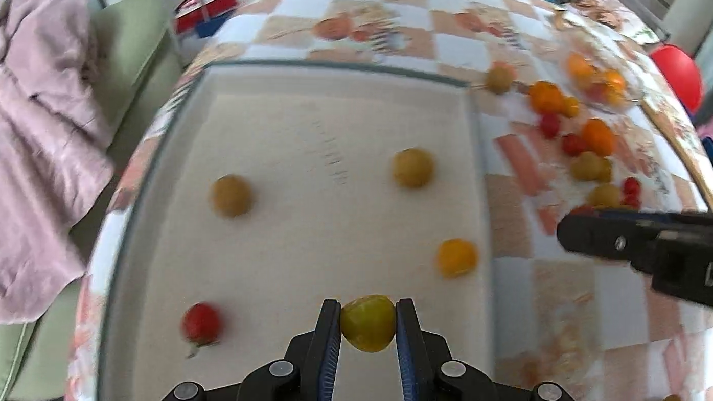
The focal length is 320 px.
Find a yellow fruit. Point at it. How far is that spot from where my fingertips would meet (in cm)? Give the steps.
Where the fingertips would meet: pixel (367, 309), depth: about 13.1 cm
Yellow fruit: pixel (366, 320), depth: about 11.0 cm
Forward = object depth - fingertip depth = 11.0 - 13.1 = -2.1 cm
Right of the fingertips: about 0.0 cm
Down from the fingertips: about -0.2 cm
Straight-line distance = sqrt(forward^2 + right^2 + down^2) = sqrt((-2.1)^2 + 0.0^2 + (-0.2)^2) = 2.1 cm
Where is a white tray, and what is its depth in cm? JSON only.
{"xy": [313, 135], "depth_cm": 21.9}
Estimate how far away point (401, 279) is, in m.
0.18
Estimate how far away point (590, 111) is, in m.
0.28
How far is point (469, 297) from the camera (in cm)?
17.7
